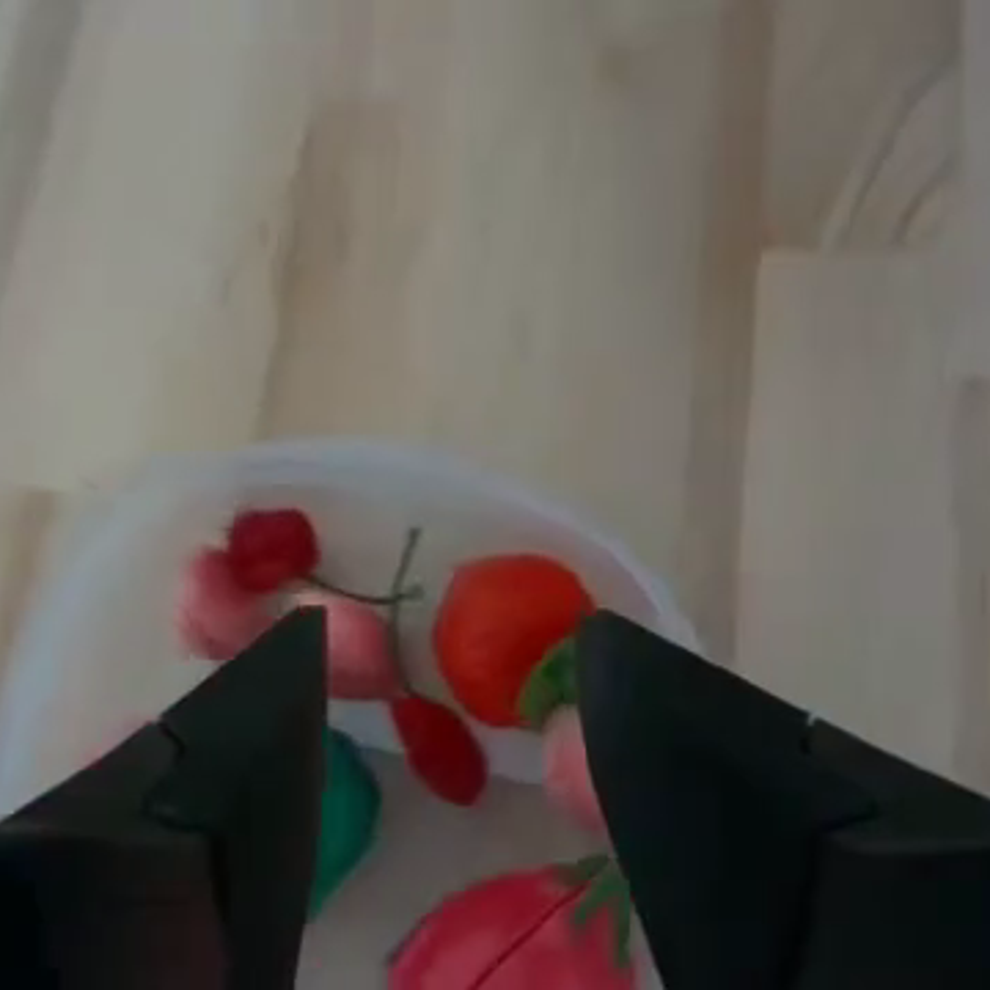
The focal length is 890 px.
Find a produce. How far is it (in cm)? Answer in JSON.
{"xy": [510, 631], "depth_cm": 19.7}
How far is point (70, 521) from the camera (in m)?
0.29
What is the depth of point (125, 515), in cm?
28.6
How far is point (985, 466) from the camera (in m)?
0.21
